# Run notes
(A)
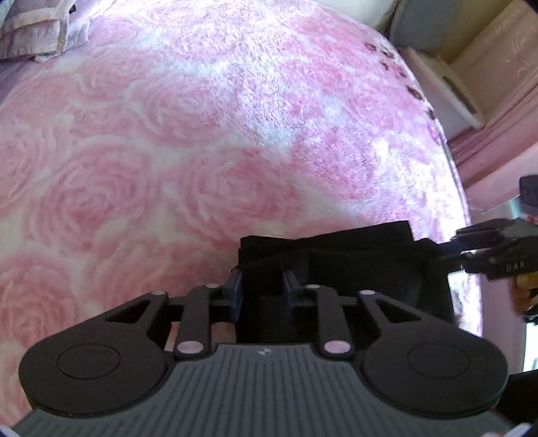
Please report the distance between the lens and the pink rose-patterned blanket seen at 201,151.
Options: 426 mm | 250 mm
250 mm
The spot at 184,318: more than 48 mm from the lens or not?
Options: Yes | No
Yes
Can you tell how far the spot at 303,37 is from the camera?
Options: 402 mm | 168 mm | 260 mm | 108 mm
402 mm
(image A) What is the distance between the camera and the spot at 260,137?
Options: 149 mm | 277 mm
277 mm
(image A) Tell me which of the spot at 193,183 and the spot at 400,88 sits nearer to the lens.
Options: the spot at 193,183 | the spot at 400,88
the spot at 193,183
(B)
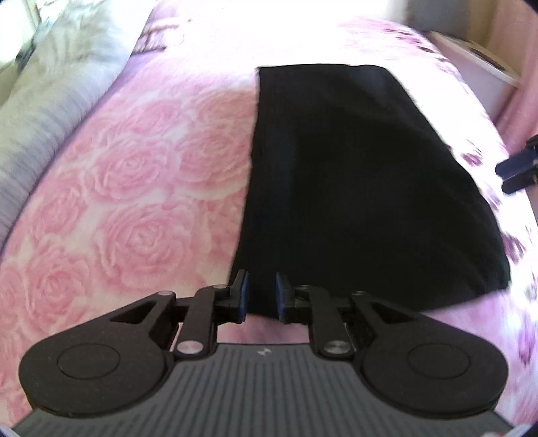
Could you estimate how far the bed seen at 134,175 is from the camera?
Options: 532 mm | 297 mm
297 mm
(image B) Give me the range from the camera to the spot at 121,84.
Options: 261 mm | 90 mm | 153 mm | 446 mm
446 mm
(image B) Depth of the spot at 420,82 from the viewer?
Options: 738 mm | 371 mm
371 mm
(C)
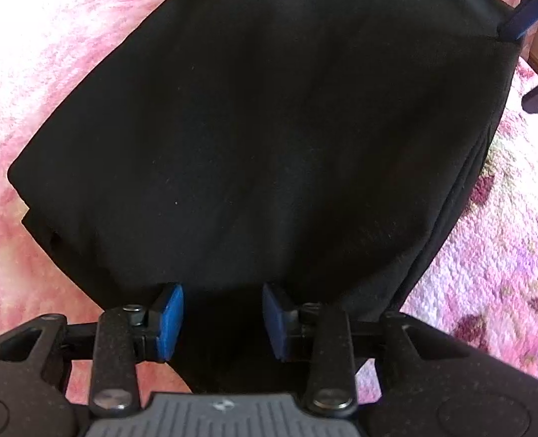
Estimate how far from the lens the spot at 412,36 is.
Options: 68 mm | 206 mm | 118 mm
206 mm
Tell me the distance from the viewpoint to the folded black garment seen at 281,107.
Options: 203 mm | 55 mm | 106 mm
203 mm
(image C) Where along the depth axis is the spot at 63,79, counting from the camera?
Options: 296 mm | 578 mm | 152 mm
296 mm
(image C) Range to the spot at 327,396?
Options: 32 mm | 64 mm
64 mm
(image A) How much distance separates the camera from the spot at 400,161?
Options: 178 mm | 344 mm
344 mm
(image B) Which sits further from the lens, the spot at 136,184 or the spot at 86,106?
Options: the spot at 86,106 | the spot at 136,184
the spot at 86,106
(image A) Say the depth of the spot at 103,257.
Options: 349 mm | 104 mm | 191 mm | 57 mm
191 mm
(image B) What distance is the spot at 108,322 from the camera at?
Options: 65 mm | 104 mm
65 mm
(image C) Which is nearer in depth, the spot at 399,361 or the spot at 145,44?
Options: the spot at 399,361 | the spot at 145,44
the spot at 399,361
